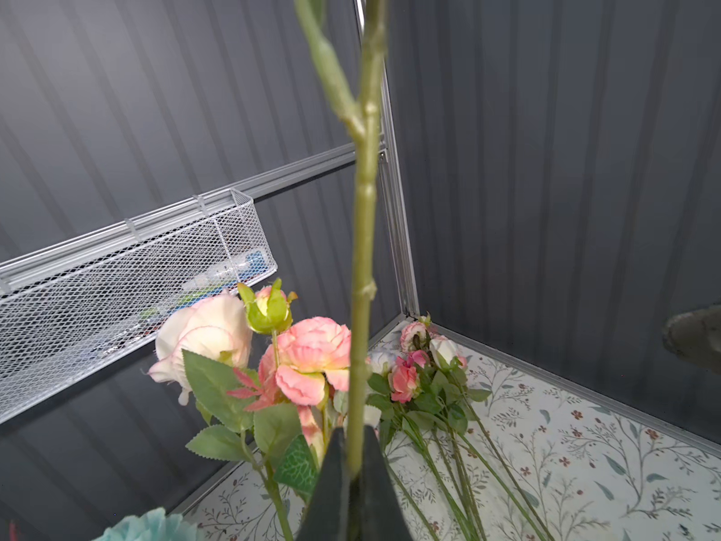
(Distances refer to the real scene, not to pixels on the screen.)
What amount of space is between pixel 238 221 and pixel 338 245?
30.6cm

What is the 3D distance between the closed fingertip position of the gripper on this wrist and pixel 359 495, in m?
0.02

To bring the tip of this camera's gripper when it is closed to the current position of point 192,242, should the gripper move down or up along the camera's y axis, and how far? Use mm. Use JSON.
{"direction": "up", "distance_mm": 87}

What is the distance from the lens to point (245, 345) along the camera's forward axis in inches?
8.76

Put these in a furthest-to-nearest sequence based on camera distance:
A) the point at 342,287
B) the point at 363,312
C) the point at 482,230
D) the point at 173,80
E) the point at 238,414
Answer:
the point at 342,287 > the point at 482,230 > the point at 173,80 > the point at 238,414 > the point at 363,312

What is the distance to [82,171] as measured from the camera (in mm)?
385

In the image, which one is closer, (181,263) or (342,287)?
(181,263)

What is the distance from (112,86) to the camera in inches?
15.25

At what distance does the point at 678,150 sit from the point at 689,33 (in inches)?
4.75

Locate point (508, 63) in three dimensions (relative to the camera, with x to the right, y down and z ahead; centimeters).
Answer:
(23.3, -30.5, 48.7)

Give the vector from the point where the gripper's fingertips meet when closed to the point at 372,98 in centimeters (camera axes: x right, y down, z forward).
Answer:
(0.6, -8.0, -3.9)

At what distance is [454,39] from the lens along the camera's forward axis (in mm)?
528

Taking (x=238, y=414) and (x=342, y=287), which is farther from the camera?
(x=342, y=287)

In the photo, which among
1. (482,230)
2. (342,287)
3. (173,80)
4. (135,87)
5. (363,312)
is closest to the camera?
(363,312)

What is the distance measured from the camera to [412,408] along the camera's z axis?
58.7 centimetres

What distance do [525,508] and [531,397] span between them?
193 millimetres

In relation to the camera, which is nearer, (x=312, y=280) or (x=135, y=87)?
(x=135, y=87)

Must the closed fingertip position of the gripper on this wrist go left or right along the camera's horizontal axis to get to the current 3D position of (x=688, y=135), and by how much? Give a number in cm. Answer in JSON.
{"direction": "right", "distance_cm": 40.7}

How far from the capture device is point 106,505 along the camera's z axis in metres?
0.49

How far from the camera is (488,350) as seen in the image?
29.03 inches

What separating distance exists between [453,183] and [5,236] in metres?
0.70

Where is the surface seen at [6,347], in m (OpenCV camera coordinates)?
(-0.369, 0.075, 0.303)

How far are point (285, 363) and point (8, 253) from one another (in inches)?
16.77

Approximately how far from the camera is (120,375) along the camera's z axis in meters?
0.46

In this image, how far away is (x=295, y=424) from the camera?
17.1 cm

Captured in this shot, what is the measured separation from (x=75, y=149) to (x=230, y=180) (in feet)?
0.64

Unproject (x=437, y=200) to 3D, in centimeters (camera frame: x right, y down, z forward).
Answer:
(17.3, -14.9, 69.7)
